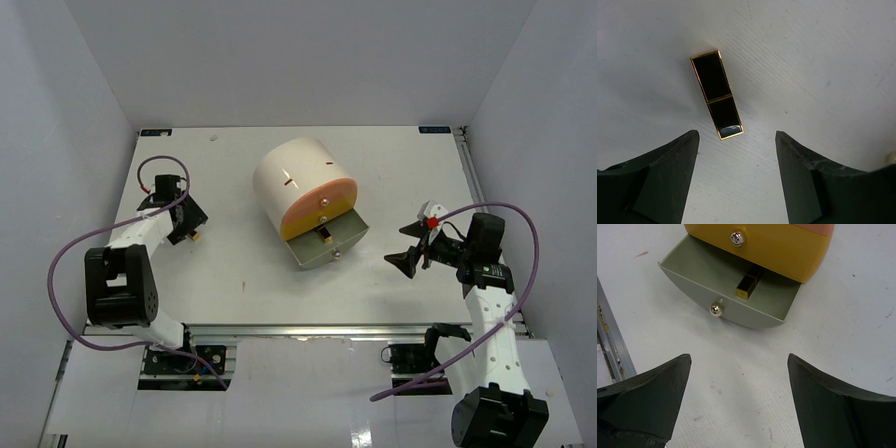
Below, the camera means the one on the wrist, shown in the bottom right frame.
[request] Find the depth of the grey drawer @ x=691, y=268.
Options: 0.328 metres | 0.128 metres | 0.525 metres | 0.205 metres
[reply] 0.328 metres
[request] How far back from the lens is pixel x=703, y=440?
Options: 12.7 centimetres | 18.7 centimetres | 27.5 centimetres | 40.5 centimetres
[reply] 27.5 centimetres
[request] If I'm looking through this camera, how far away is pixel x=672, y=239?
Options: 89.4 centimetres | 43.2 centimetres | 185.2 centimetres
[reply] 43.2 centimetres
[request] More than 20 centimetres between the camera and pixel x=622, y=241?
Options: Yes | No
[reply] Yes
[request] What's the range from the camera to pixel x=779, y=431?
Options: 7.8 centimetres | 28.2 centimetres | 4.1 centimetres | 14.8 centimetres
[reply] 28.2 centimetres
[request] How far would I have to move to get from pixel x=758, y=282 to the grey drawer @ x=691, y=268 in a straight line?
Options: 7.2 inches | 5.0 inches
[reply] 5.0 inches
